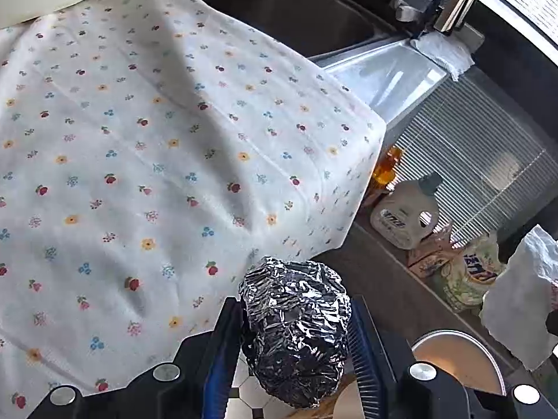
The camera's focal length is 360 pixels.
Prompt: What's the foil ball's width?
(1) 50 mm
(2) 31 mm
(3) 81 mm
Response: (2)

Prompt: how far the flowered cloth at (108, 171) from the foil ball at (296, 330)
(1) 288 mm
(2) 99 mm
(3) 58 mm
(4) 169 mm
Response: (4)

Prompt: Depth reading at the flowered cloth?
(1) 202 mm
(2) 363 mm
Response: (1)

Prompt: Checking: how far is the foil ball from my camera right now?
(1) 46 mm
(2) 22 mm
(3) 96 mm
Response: (3)

